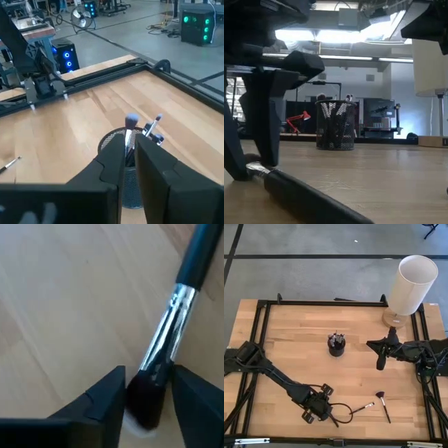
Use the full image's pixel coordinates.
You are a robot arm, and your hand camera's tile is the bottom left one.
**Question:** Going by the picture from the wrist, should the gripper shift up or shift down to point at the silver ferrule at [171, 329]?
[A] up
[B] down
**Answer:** A

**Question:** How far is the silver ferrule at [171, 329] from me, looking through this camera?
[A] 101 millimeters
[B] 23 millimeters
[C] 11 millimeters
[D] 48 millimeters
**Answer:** A

